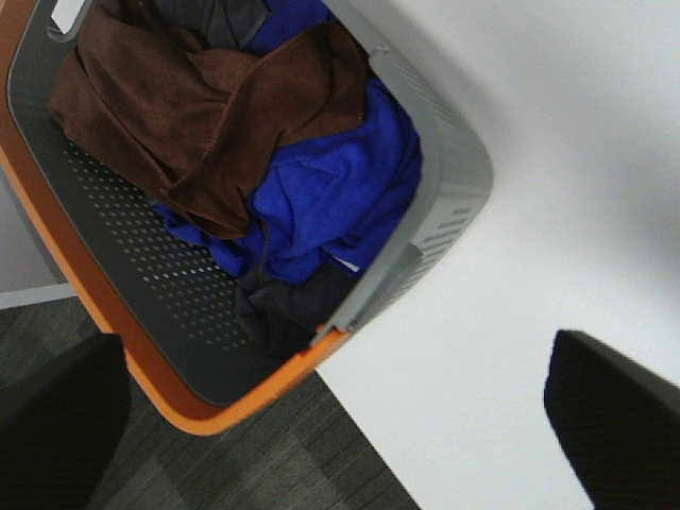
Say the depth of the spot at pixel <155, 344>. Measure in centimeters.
37.9 centimeters.
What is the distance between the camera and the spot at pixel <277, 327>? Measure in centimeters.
The spot at pixel <277, 327> sits about 44.2 centimeters away.
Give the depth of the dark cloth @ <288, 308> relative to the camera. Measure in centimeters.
I'd estimate 43.5 centimeters.
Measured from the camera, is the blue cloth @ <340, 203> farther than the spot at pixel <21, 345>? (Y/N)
N
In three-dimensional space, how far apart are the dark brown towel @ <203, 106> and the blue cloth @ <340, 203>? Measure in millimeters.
Estimated: 147 millimeters.
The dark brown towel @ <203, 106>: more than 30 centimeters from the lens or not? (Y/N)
Y
